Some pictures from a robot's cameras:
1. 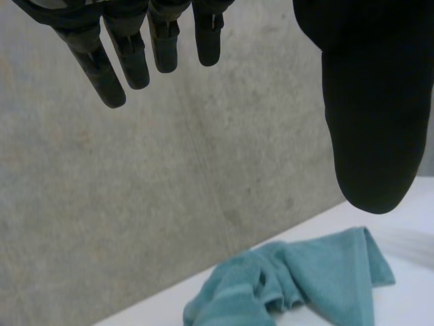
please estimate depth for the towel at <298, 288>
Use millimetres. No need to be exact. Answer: 442 mm
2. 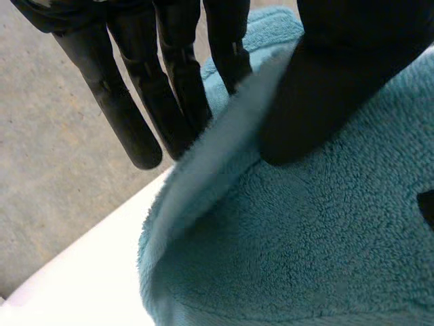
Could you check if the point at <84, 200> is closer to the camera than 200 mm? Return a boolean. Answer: false
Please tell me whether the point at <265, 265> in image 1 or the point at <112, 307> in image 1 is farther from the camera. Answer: the point at <112, 307> in image 1
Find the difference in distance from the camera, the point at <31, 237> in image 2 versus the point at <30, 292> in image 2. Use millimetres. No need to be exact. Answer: 84 mm
